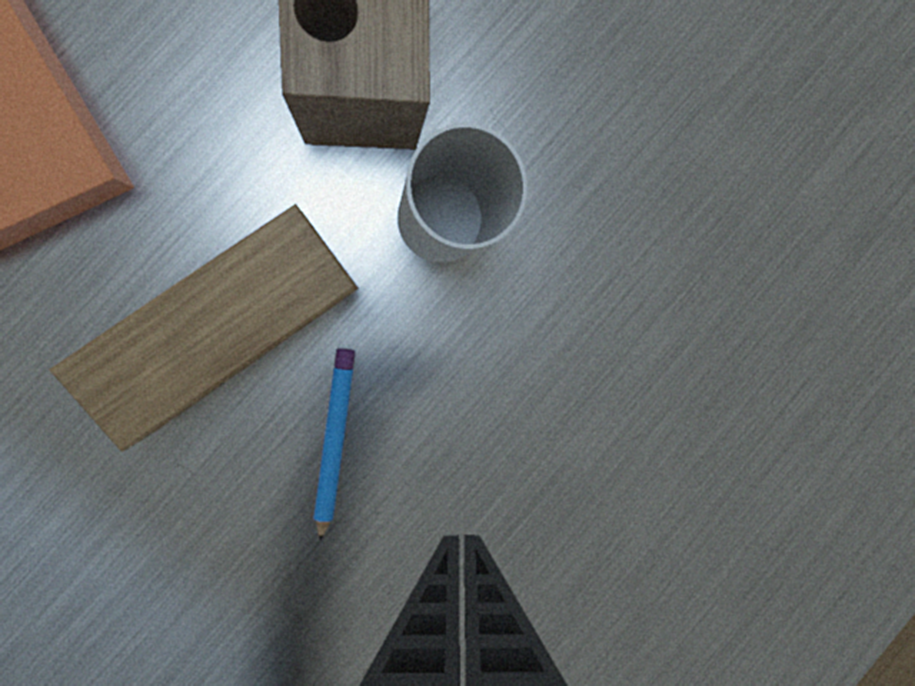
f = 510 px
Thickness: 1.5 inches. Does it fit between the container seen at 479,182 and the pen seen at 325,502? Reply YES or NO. YES.
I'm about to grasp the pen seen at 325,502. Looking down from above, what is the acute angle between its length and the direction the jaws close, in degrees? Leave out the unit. 81
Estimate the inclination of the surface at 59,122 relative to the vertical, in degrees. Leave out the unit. 90
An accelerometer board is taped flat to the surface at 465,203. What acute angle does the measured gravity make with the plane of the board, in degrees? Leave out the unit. 90
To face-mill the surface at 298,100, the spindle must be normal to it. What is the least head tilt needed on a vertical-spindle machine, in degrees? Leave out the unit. 88
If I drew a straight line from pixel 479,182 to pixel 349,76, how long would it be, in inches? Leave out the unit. 3.2
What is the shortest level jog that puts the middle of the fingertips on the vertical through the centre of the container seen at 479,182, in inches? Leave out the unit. 4.0
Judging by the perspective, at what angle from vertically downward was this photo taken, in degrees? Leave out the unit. 11
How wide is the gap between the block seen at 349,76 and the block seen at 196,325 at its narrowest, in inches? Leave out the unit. 1.4
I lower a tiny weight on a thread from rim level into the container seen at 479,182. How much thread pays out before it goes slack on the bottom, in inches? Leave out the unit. 3.2
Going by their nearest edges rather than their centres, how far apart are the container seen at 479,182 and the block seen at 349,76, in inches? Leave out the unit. 0.6
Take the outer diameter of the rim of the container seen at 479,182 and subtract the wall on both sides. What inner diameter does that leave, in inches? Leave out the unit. 1.8
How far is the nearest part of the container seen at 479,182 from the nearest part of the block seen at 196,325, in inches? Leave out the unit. 1.4
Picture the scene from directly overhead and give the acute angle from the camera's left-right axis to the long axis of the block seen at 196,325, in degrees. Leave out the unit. 35
